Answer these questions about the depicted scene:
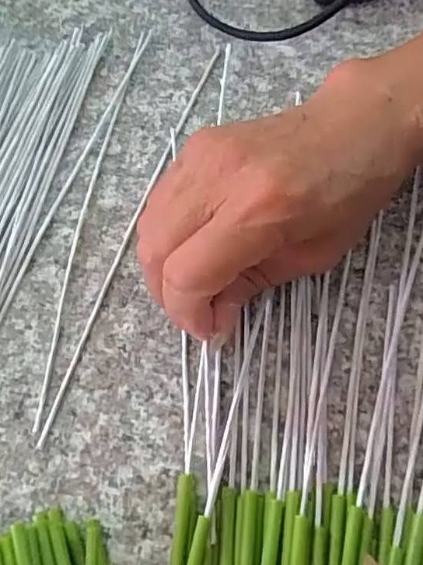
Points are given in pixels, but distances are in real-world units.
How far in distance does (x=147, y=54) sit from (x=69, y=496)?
0.839 ft

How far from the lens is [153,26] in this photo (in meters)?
0.354

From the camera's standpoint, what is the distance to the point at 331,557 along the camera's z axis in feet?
0.747

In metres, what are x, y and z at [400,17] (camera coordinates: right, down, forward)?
(0.123, -0.172, 0.358)

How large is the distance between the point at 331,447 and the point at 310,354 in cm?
4.0

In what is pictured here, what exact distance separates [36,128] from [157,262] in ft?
0.483

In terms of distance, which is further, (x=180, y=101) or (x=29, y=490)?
(x=180, y=101)

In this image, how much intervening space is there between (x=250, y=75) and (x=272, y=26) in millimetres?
48

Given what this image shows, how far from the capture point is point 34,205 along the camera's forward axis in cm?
29.7

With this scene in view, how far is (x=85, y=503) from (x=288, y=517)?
0.082 metres

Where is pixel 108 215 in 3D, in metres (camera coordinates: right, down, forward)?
(-0.055, -0.036, 0.297)

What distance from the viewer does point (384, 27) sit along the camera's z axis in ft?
1.162

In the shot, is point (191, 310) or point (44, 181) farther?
point (44, 181)

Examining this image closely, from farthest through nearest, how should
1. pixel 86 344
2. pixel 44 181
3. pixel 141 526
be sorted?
pixel 44 181, pixel 86 344, pixel 141 526

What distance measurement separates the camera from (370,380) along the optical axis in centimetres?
26.3

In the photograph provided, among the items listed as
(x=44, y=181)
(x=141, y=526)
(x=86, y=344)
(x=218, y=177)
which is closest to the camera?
(x=218, y=177)

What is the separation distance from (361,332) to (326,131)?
97 mm

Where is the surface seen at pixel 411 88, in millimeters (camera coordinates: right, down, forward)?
(89, -87, 249)

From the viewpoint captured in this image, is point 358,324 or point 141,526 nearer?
point 141,526

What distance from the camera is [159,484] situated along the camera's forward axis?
0.245 m

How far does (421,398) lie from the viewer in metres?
0.258

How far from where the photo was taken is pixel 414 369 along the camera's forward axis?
0.866 feet

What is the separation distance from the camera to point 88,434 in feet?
0.826
